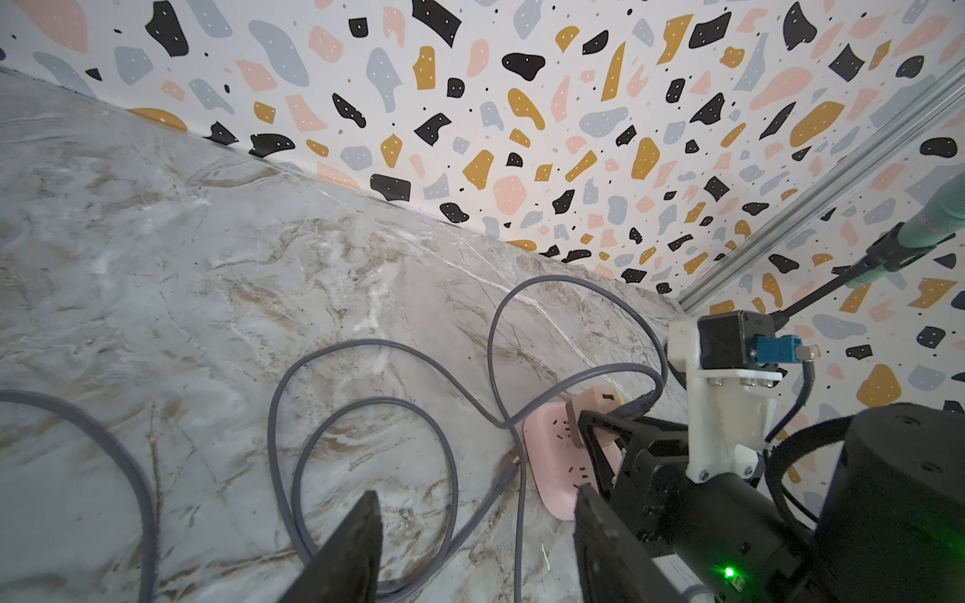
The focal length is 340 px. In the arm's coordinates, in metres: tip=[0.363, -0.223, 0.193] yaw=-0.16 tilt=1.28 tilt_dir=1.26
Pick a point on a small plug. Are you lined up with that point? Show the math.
Small plug: at (504, 483)
Spot straight below the gripper: (343, 594)
Gap right in the image ~ 0.118 m
Gap up in the image ~ 0.079 m
Image right, in the arm's axes = (cos(yaw), sin(yaw)) = (cos(-0.16), sin(-0.16)) = (0.987, -0.159)
Image up, in the arm's axes = (-sin(yaw), cos(yaw)) = (0.159, 0.987)
Move = gap right * image right + gap up * image up = 0.118 * (0.987, -0.159) + 0.079 * (0.159, 0.987) = (0.129, 0.059) m
New position = tip + move = (0.363, -0.223) + (0.129, 0.059) = (0.492, -0.164) m
Length of the move = sqrt(0.129**2 + 0.059**2) = 0.142 m
Lined up (within 0.02 m)? 0.142 >= 0.02, so no
